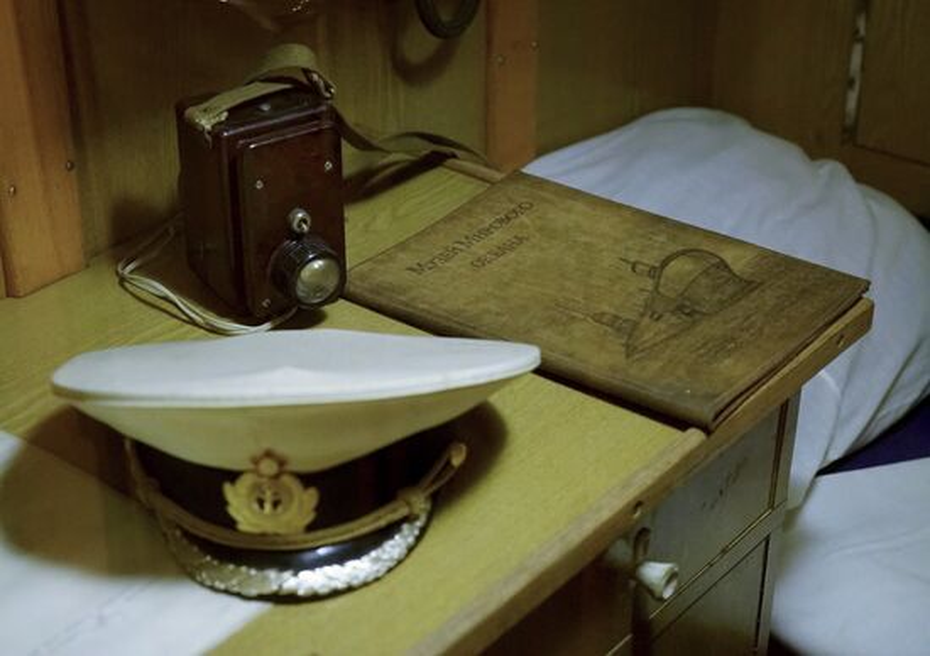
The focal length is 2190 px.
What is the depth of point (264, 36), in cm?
171.4
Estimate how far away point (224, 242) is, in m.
1.532
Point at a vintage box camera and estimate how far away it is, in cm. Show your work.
Pixel: (266, 203)
Edges: (256, 100), (274, 313)
Span in pixels = sqrt((274 - 256)^2 + (313 - 100)^2) = 214 px
Actual span: about 14.9 cm
Distance = focal length * actual span / span in pixels = 2190 * 14.9 / 214 = 152.5 cm
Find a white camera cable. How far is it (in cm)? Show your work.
Pixel: (173, 296)
Edges: (129, 254), (262, 332)
Span in pixels = sqrt((262 - 129)^2 + (332 - 254)^2) = 154 px
Actual span: about 11.5 cm
Distance = focal length * actual span / span in pixels = 2190 * 11.5 / 154 = 163.5 cm
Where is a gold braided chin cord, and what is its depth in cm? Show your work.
Pixel: (308, 538)
Edges: (156, 514), (457, 470)
Span in pixels = sqrt((457 - 156)^2 + (514 - 470)^2) = 304 px
Actual span: about 18.6 cm
Distance = focal length * actual span / span in pixels = 2190 * 18.6 / 304 = 134.0 cm
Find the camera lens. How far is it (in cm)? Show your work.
Pixel: (308, 273)
Edges: (278, 249), (339, 293)
Span in pixels = sqrt((339 - 278)^2 + (293 - 249)^2) = 75 px
Actual span: about 5.2 cm
Distance = focal length * actual span / span in pixels = 2190 * 5.2 / 75 = 151.8 cm
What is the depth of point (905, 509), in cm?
185.2
